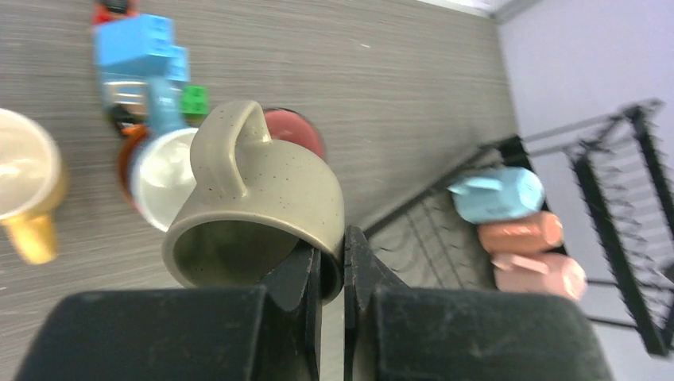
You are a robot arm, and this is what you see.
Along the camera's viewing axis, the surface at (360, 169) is 0.518 metres out.
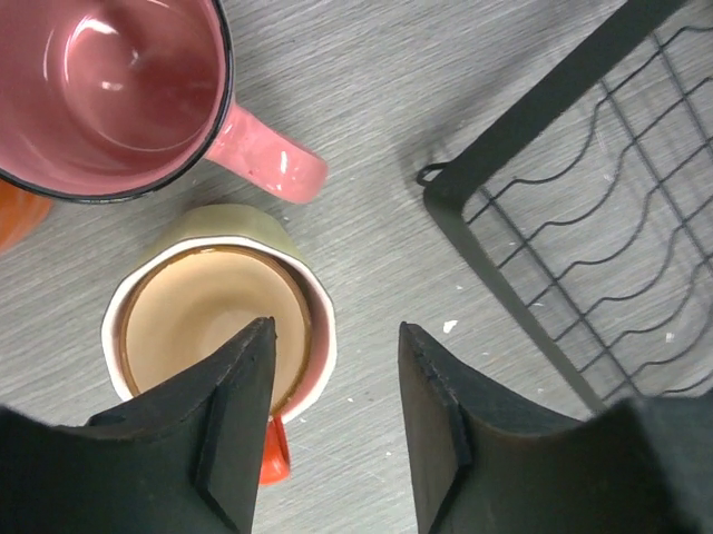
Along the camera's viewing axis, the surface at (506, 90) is 0.285 metres out.
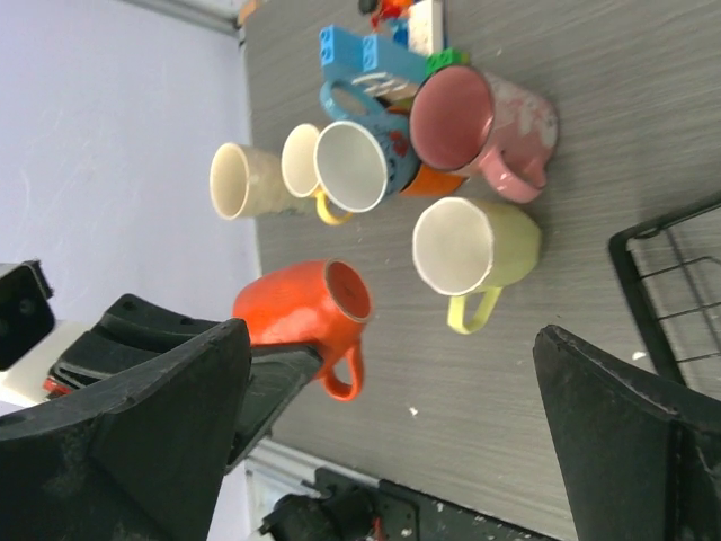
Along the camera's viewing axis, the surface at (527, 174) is 0.413 metres out.
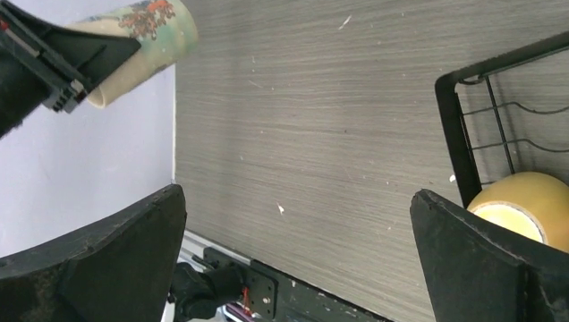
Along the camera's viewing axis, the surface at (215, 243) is 0.748 metres out.
